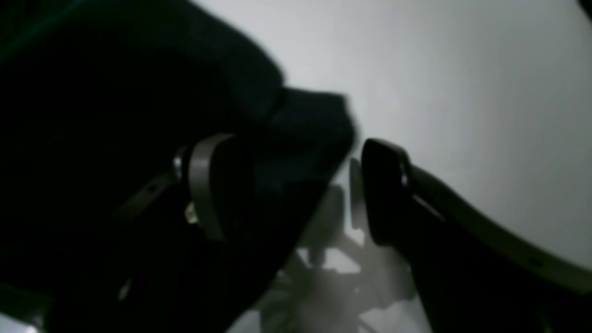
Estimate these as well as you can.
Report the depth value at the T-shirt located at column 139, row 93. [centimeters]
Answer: Close to 12.9 centimeters.
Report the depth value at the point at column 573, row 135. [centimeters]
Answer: Close to 19.0 centimeters.
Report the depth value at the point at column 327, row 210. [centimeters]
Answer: Close to 15.3 centimeters.
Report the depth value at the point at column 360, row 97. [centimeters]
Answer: Close to 14.9 centimeters.
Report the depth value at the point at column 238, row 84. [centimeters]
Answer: Close to 13.6 centimeters.
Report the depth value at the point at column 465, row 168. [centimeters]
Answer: Close to 17.1 centimeters.
